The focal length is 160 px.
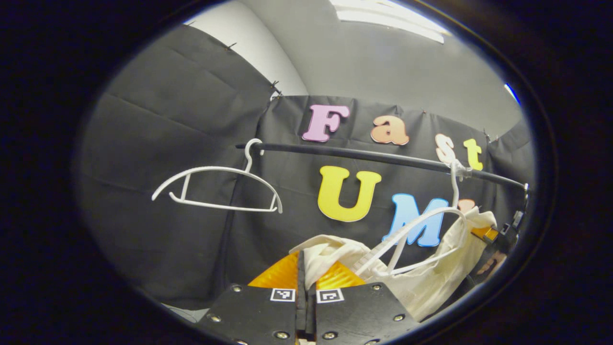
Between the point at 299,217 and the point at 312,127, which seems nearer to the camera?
the point at 299,217

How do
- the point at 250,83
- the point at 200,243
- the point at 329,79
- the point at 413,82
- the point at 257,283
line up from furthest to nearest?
the point at 329,79, the point at 413,82, the point at 250,83, the point at 200,243, the point at 257,283

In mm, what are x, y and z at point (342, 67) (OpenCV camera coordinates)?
(480, -1584, 1502)

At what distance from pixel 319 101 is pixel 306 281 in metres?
1.201

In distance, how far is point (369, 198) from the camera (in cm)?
76.5

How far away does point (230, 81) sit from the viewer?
77.8cm

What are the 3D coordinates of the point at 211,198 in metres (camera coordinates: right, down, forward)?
(-0.595, 0.170, 0.821)

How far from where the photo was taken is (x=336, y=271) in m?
0.095

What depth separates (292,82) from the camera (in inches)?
66.59

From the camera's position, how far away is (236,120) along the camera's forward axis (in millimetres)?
916

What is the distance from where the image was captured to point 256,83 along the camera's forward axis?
99.5 cm

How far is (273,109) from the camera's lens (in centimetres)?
111.9

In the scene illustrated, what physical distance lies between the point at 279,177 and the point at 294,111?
583mm

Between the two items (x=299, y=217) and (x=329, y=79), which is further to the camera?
(x=329, y=79)

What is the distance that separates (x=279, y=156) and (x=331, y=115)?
49.1 cm

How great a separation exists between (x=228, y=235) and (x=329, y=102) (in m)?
1.306

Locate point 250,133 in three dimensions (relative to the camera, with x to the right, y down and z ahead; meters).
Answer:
(-0.410, -0.339, 1.046)

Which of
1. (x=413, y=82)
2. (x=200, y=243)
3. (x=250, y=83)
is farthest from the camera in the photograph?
(x=413, y=82)

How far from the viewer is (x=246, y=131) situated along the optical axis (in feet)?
3.313

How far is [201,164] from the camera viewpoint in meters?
0.748

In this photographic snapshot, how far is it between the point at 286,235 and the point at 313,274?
2.638 feet

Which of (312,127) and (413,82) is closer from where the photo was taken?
(312,127)

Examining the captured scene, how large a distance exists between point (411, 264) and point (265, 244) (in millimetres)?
885
